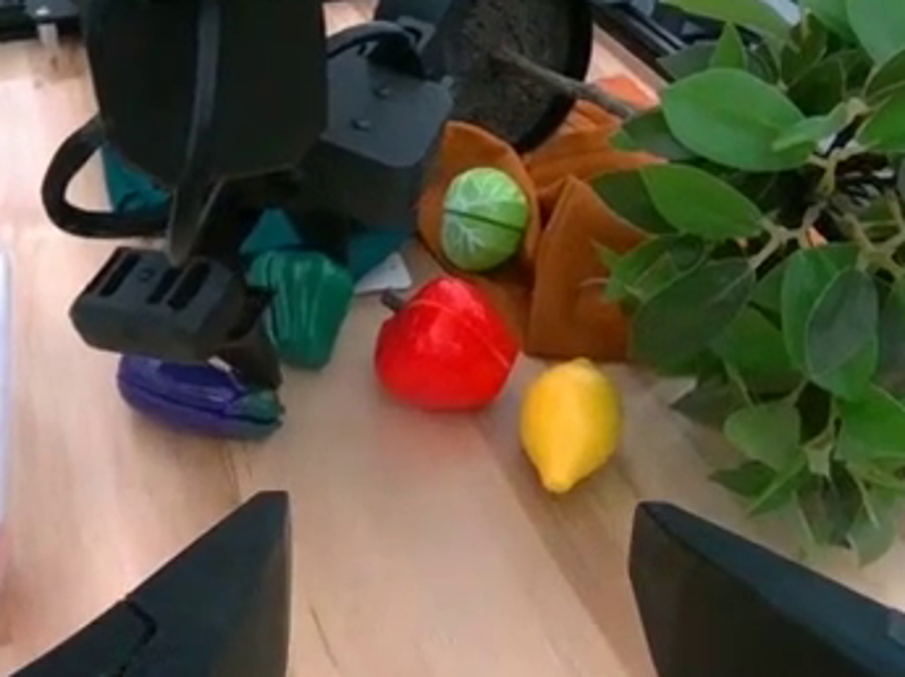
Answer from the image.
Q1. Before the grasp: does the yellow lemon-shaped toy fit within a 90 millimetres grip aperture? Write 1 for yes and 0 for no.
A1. 1

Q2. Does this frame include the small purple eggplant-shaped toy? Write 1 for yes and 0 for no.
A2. 1

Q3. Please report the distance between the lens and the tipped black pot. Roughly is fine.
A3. 502 millimetres

